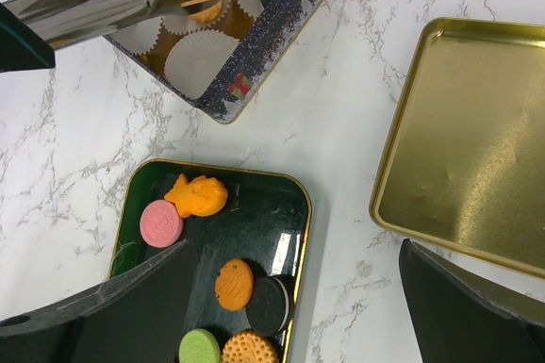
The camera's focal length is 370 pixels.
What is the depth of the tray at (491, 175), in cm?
27.8
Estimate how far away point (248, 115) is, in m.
0.344
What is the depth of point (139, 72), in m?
0.393
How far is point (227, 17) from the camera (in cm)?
32.6
